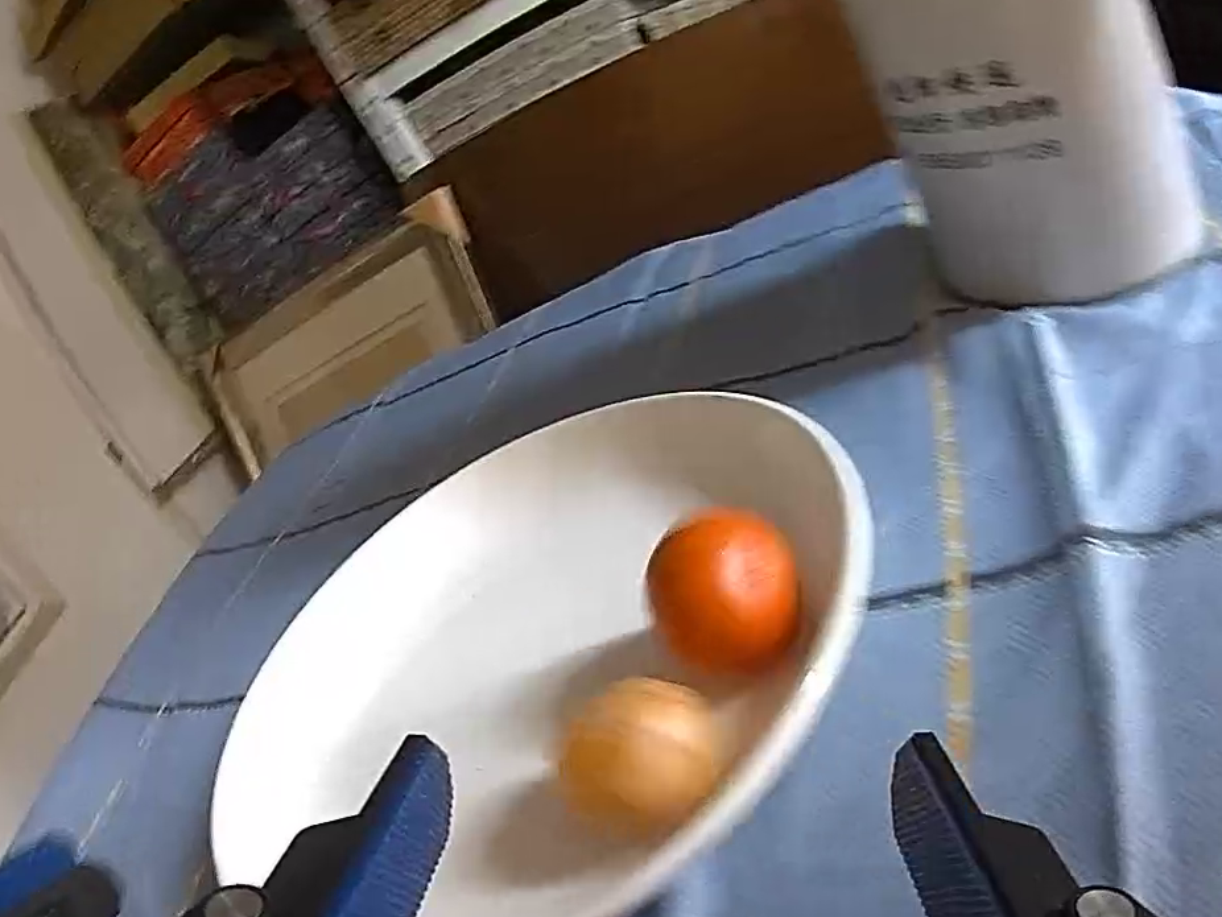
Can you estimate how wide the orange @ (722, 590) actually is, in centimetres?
The physical width of the orange @ (722, 590) comes out to 4.5 cm.
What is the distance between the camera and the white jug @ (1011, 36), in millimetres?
The white jug @ (1011, 36) appears at a camera distance of 250 mm.
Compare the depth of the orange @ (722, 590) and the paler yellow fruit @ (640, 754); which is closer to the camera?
In this photo, of the orange @ (722, 590) and the paler yellow fruit @ (640, 754), the one closer to the camera is the paler yellow fruit.
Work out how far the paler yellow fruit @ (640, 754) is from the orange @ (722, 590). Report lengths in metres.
The actual distance between the paler yellow fruit @ (640, 754) and the orange @ (722, 590) is close to 0.056 m.
